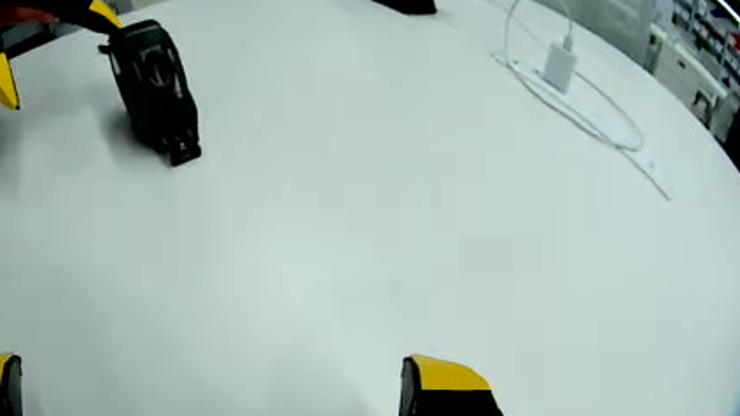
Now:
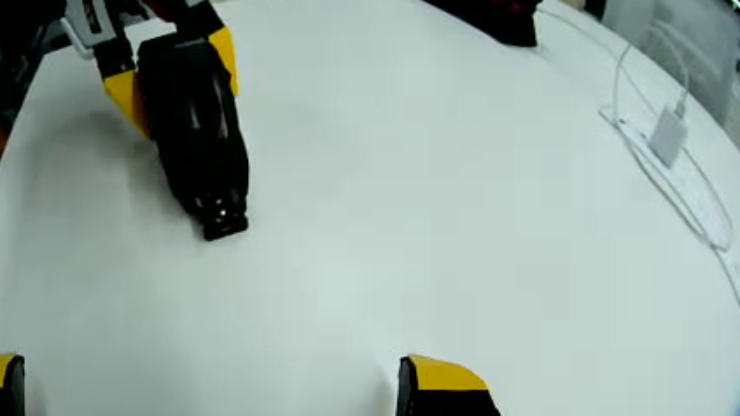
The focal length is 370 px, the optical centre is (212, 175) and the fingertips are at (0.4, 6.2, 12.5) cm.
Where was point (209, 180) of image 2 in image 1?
[172, 126]
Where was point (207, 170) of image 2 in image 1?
[170, 119]
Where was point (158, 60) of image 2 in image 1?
[123, 42]
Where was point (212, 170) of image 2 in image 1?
[174, 118]
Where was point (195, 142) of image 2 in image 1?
[160, 99]
